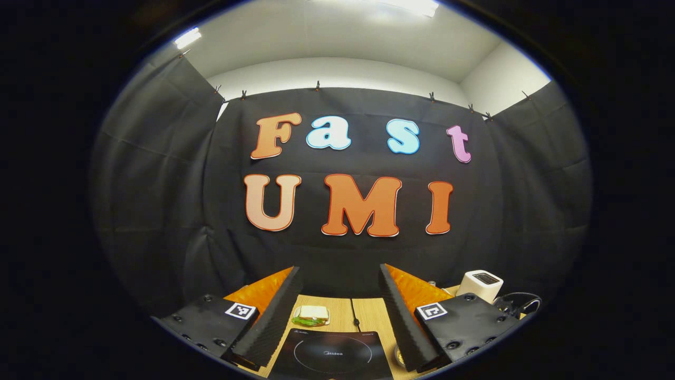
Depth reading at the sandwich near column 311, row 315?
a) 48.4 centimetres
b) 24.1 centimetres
a

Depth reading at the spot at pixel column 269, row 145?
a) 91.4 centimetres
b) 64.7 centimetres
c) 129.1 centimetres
a

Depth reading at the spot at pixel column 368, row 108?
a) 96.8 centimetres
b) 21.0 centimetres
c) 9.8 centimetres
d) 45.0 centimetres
a

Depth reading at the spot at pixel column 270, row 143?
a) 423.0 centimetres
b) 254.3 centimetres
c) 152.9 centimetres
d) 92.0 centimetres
d

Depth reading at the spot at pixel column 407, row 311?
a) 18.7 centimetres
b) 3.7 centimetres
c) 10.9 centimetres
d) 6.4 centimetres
d

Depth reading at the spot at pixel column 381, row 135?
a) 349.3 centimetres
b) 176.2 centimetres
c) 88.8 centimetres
c

